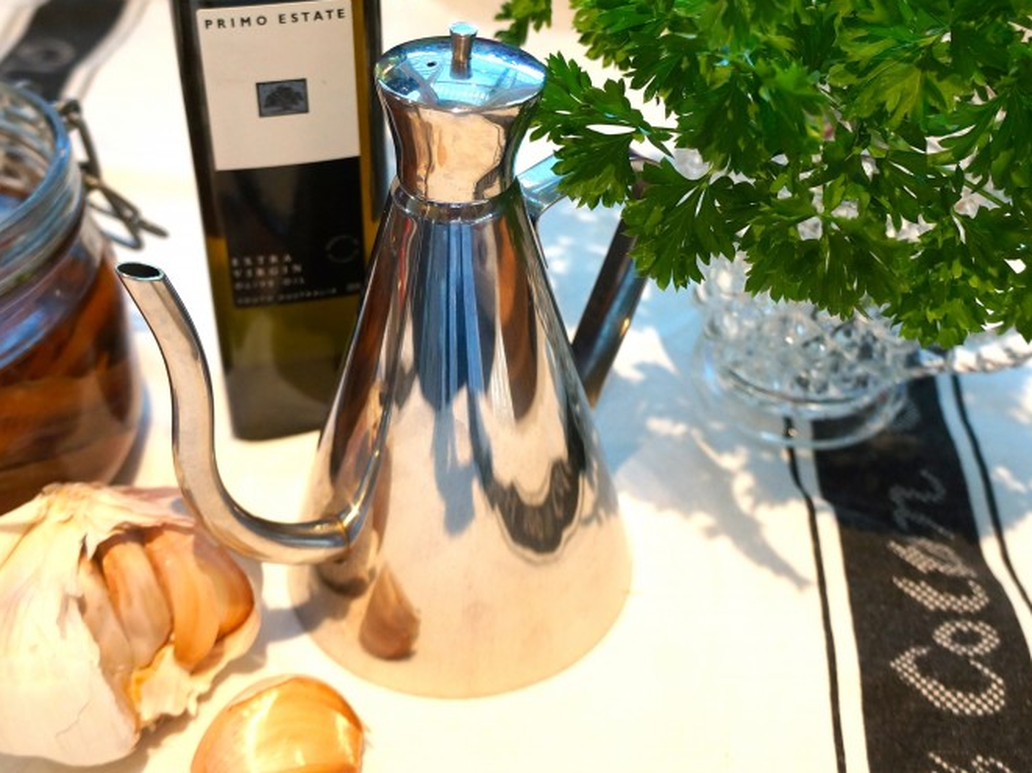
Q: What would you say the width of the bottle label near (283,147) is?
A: roughly 1.3 in
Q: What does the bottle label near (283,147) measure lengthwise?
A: roughly 2.6 in
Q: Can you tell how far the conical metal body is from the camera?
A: roughly 13.0 in
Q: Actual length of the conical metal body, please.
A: roughly 5.2 in
